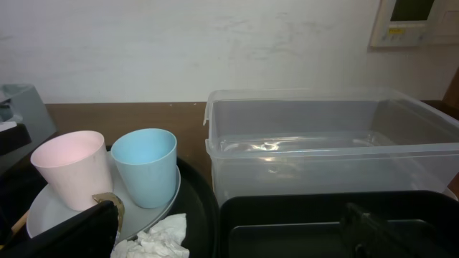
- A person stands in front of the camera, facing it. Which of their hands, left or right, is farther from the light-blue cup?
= left
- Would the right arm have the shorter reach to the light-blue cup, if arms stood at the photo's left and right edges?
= no
